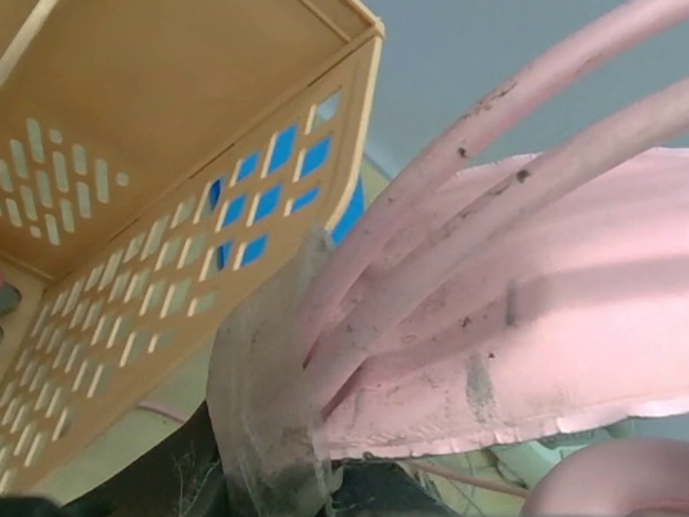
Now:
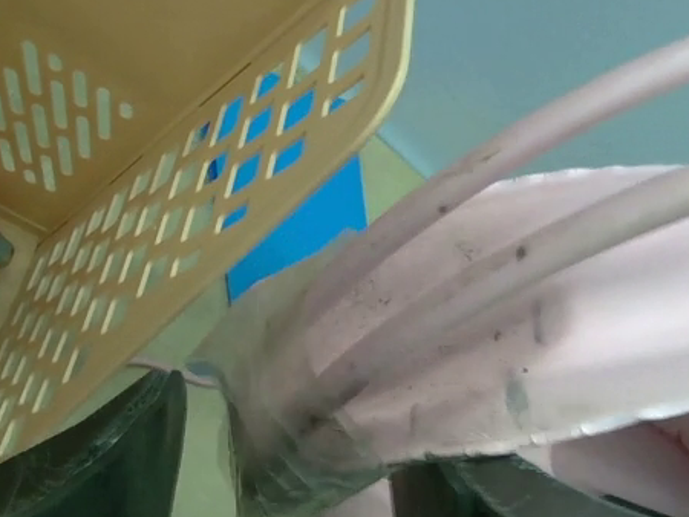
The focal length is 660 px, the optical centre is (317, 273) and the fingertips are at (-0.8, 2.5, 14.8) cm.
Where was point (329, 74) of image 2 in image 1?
[295, 172]
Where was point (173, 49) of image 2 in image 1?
[163, 129]
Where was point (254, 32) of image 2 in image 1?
[235, 118]
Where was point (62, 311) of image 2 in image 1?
[58, 364]
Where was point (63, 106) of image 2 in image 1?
[64, 173]
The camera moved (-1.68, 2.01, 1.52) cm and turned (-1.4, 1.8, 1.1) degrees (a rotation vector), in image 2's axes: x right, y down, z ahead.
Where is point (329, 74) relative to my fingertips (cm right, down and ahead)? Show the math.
Same point in image 1: (295, 172)
Lens distortion: small
With the camera's turn undone = (295, 172) rotated by (1.4, -1.8, -1.1) degrees = (272, 156)
Shift in y = 156 − 74 = 82 px
Pixels from centre = 156 − 273 = -117 px
Depth = (focal length × move down − pixels from centre × move ahead) ÷ shift = (660 × 2.01 − (-117) × 1.52) ÷ 82 = (1326.6 − (-177.84)) ÷ 82 = 1504.44 ÷ 82 = 18.3 cm
Right of the camera = (x − centre x) × depth ÷ focal length = (329 − 317) × 18.3 ÷ 660 = 0.3 cm
Down from the camera = (y − centre y) × depth ÷ focal length = (74 − 273) × 18.3 ÷ 660 = -5.5 cm
From the fingertips = (right, down, depth) − fingertips = (0.3, -5.5, 18.3) − (-0.8, 2.5, 14.8) = (1.1, -8.0, 3.5) cm
Between the fingers? no
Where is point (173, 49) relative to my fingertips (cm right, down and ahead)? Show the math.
Same point in image 1: (163, 129)
Lens distortion: small
With the camera's turn undone = (163, 129) rotated by (1.4, -1.8, -1.1) degrees = (137, 114)
Shift in y = 114 − 49 = 65 px
Pixels from centre = 114 − 273 = -159 px
Depth = (focal length × move down − pixels from centre × move ahead) ÷ shift = (660 × 2.01 − (-159) × 1.52) ÷ 65 = (1326.6 − (-241.68)) ÷ 65 = 1568.28 ÷ 65 = 24.1 cm
Right of the camera = (x − centre x) × depth ÷ focal length = (173 − 317) × 24.1 ÷ 660 = -5.3 cm
Down from the camera = (y − centre y) × depth ÷ focal length = (49 − 273) × 24.1 ÷ 660 = -8.2 cm
From the fingertips = (right, down, depth) − fingertips = (-5.3, -8.2, 24.1) − (-0.8, 2.5, 14.8) = (-4.5, -10.7, 9.3) cm
Between the fingers? no
